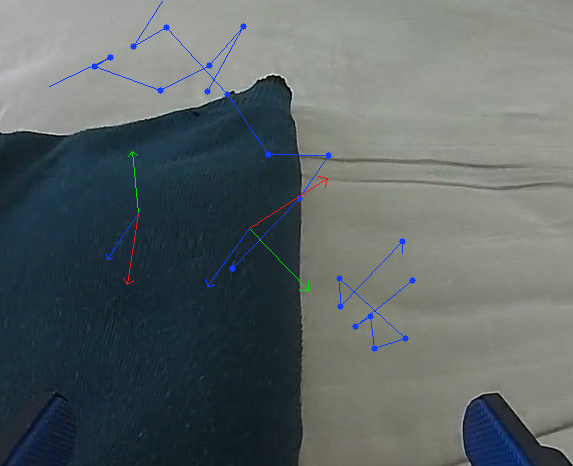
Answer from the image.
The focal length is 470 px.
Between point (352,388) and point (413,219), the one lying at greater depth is point (413,219).
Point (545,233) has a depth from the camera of 269 mm.
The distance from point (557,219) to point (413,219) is 107 mm.
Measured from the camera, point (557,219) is 277 mm away.
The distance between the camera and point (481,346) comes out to 217 mm.
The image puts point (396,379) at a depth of 204 mm.
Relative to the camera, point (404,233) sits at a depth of 260 mm.
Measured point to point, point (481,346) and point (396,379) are 50 mm apart.
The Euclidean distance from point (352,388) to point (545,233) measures 168 mm.
